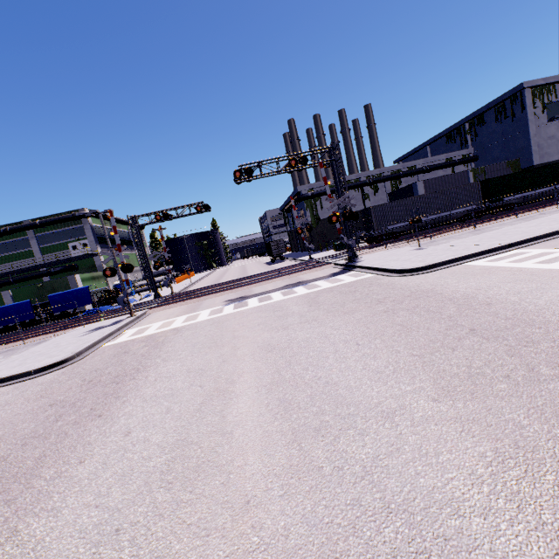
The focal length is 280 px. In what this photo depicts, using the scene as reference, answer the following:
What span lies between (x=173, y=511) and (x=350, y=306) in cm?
820

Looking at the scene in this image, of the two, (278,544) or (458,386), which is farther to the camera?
(458,386)

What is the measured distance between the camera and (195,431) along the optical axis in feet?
16.0

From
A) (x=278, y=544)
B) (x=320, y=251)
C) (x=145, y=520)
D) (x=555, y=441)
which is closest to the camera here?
(x=278, y=544)

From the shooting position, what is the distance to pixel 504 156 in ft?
140

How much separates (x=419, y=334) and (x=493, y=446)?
351cm

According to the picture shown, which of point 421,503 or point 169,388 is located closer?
point 421,503

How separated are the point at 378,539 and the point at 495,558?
0.89 meters

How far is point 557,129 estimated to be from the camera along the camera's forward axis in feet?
128

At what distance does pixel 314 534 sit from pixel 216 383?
4.26m

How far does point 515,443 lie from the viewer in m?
3.19

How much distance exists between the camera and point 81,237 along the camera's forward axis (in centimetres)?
4350

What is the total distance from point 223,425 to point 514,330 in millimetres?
6035

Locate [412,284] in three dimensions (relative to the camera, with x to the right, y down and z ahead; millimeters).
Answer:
(5402, 195, 11336)

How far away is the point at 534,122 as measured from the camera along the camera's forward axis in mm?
38406

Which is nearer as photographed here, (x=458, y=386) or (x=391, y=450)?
(x=391, y=450)

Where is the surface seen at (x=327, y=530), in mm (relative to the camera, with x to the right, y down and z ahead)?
(468, 2467, 2746)

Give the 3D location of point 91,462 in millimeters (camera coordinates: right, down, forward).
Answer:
(-3186, 3097, 4730)

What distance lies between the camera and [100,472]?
4430 mm

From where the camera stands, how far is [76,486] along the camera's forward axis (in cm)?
424

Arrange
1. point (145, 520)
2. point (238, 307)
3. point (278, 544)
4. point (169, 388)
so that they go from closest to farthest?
point (278, 544) < point (145, 520) < point (169, 388) < point (238, 307)

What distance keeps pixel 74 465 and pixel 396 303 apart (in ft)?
29.6

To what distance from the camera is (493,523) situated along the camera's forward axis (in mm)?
2469
